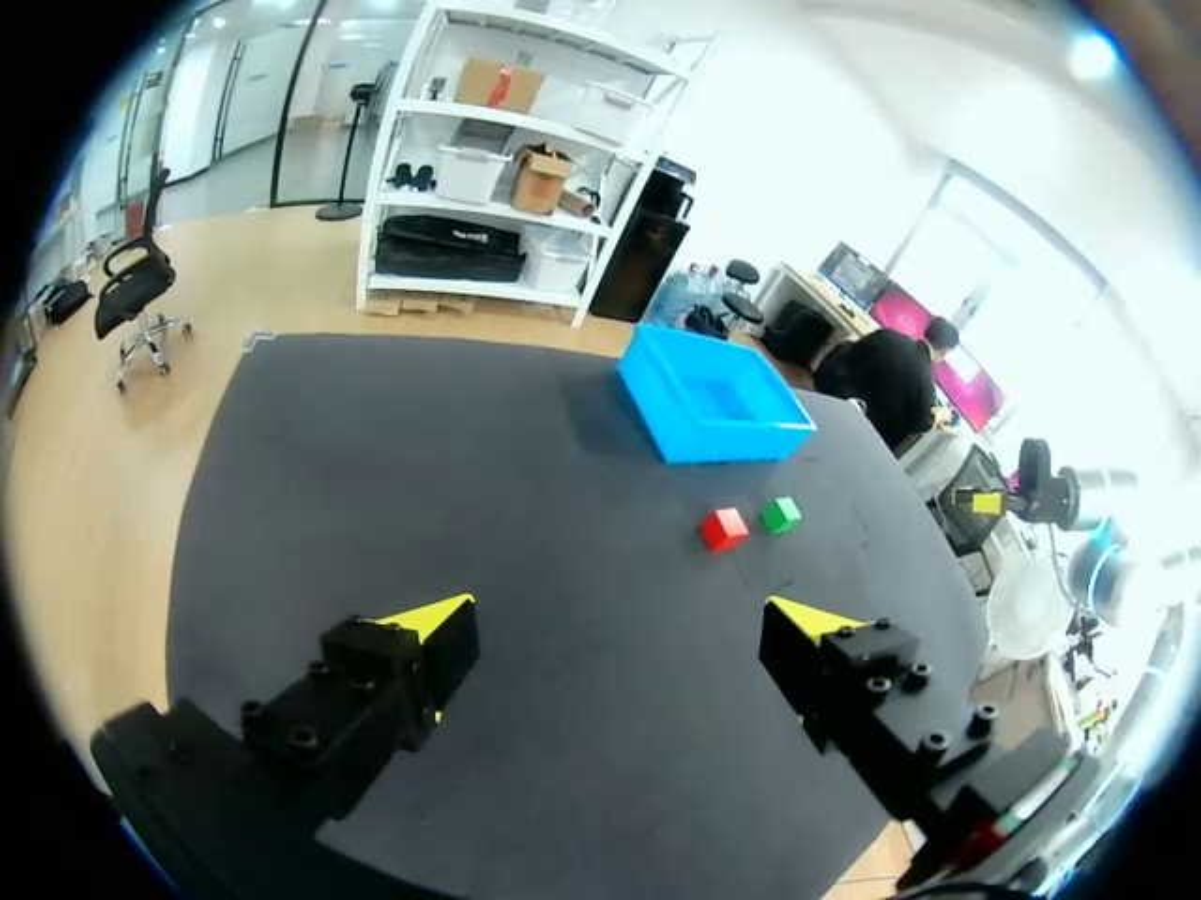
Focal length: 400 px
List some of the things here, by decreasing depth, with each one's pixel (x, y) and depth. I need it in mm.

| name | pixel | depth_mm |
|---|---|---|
| computer monitor | [852, 274] | 2300 |
| large water bottle | [674, 297] | 2181 |
| white metal shelf | [518, 291] | 1711 |
| cardboard box | [423, 302] | 1532 |
| cardboard box | [376, 304] | 1420 |
| black bag | [411, 246] | 1373 |
| cardboard box | [543, 171] | 1196 |
| white metal shelf | [389, 197] | 1085 |
| blue plastic bin | [700, 398] | 527 |
| green cube | [779, 516] | 407 |
| red cube | [723, 529] | 352 |

